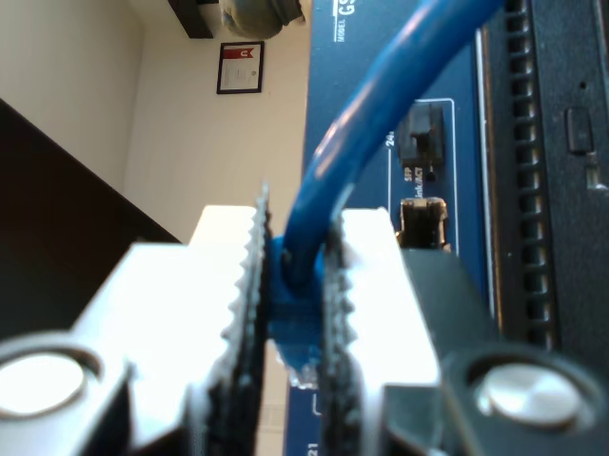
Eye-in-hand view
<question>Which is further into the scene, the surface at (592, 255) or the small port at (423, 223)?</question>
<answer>small port at (423, 223)</answer>
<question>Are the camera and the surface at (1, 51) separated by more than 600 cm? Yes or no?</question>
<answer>No</answer>
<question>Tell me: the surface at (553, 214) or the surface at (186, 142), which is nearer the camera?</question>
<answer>surface at (553, 214)</answer>
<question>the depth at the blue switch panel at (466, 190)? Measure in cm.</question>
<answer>15.8</answer>
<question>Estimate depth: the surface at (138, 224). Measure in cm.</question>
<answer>47.1</answer>
